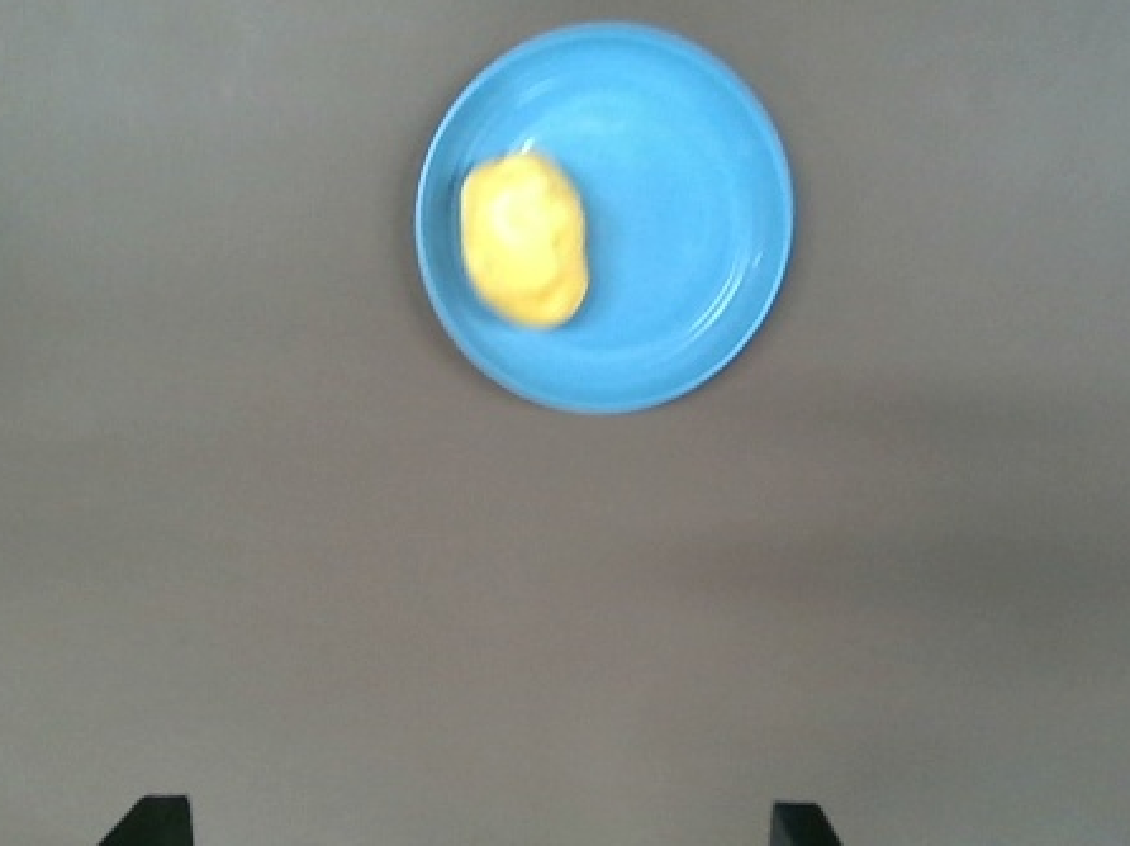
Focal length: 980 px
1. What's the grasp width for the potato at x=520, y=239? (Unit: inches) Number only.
2.5
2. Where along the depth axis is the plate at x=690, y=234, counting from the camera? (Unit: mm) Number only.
534
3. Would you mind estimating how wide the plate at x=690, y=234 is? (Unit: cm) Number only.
20.2
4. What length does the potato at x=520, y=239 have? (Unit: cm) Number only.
9.0
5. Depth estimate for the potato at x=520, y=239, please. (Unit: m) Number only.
0.489
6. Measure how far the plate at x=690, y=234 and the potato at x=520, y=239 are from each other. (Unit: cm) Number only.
10.2
